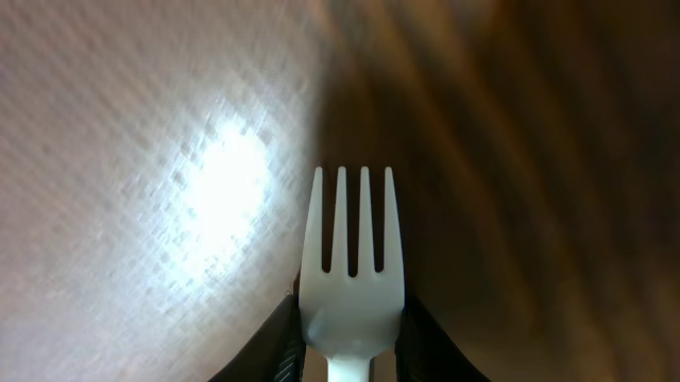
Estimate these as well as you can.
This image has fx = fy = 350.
What's the distance from my viewpoint to point (x=292, y=322) in meters? Roughly is fine.
0.08

For this image, determine the depth of point (x=173, y=320). Measure in meters. Roughly is fine.
0.11

Please tell me whether point (x=606, y=350) or point (x=29, y=81) is farther from the camera.
point (x=606, y=350)

Point (x=270, y=68): more than 0.05 metres from the lens or not?
Yes

